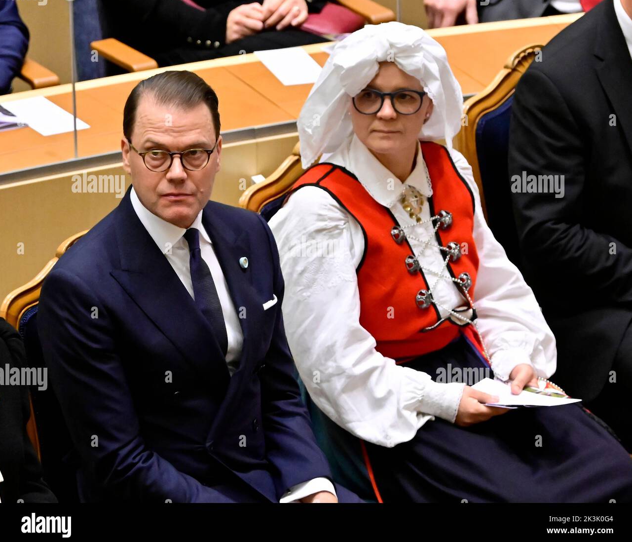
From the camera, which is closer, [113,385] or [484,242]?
[113,385]

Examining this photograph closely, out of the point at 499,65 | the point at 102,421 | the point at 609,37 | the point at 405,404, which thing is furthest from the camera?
the point at 499,65

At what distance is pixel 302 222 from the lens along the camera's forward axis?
453 centimetres

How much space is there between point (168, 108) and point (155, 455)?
0.61m

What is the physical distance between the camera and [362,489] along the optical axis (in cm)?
465

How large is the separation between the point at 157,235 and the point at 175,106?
0.24 metres

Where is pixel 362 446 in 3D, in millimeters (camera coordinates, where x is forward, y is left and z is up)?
(4605, -101, -379)

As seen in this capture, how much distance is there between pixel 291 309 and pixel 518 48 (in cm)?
256

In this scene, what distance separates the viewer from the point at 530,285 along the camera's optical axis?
18.5 feet

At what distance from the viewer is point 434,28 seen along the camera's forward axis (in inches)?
293

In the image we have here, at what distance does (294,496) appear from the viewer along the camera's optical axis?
4.00 meters

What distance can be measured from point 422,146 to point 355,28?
2428mm

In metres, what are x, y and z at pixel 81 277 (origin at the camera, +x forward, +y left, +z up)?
(3.56, 0.39, -0.01)

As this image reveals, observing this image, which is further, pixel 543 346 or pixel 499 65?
pixel 499 65

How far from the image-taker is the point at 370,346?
14.8 feet

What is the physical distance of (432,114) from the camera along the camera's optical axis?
191 inches

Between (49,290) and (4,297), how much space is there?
1.82m

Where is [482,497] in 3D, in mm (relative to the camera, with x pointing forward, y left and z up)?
(4402, -344, -466)

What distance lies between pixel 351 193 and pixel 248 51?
2333mm

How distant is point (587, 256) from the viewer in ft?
17.3

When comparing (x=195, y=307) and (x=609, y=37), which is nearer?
(x=195, y=307)

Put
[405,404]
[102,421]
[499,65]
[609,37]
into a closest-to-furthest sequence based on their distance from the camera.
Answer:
[102,421] → [405,404] → [609,37] → [499,65]

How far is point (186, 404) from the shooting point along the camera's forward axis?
12.4 ft
